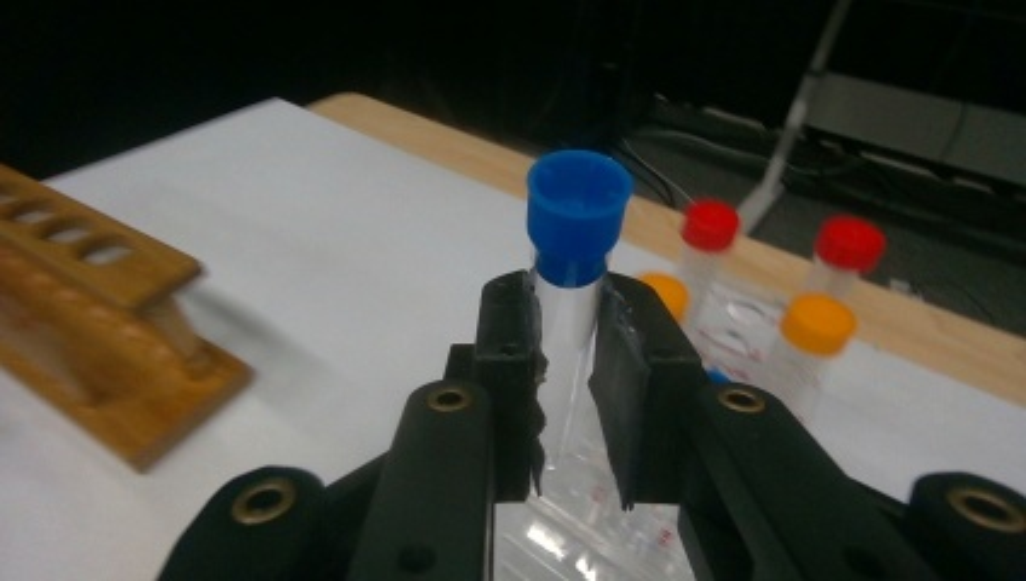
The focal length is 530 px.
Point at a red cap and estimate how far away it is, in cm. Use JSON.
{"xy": [710, 216], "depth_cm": 20.2}
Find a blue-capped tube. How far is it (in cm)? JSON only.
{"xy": [579, 182], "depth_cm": 7.2}
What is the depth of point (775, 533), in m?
0.047
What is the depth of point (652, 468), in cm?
7.8
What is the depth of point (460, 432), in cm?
6.0
